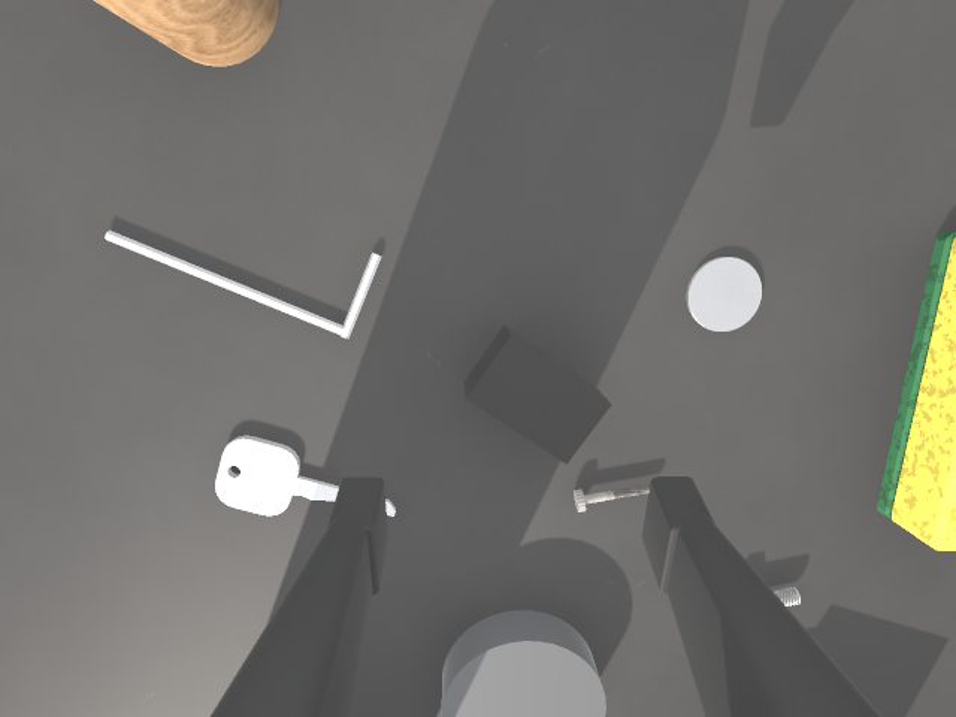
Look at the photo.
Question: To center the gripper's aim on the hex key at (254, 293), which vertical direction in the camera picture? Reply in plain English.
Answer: It's up.

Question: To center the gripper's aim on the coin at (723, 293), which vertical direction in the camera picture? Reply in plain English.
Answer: It's up.

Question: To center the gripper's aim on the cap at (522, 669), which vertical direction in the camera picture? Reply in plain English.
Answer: It's down.

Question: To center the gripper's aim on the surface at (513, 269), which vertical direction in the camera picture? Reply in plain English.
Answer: It's up.

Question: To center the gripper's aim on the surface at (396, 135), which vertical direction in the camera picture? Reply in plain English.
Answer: It's up.

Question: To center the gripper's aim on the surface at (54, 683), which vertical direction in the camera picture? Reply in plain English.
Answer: It's down.

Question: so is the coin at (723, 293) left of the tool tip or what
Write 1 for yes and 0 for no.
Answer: 0

